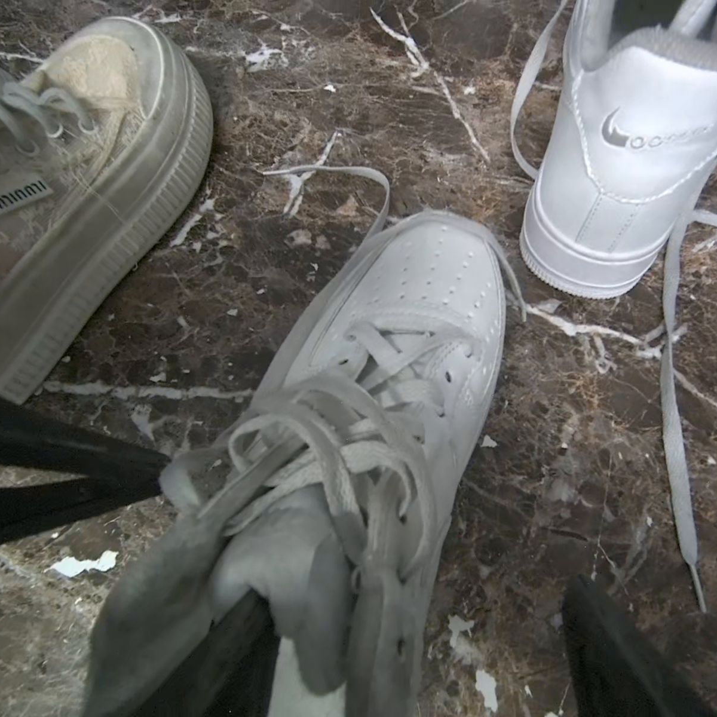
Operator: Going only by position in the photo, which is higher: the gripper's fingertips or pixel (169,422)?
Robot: pixel (169,422)
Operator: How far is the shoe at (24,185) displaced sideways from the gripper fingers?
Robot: left by 0.193 metres
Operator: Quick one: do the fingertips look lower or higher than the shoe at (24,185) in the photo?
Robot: lower
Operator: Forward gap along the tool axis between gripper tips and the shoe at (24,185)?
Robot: 0.147 metres
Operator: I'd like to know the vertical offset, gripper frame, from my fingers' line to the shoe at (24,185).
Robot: up by 0.075 metres
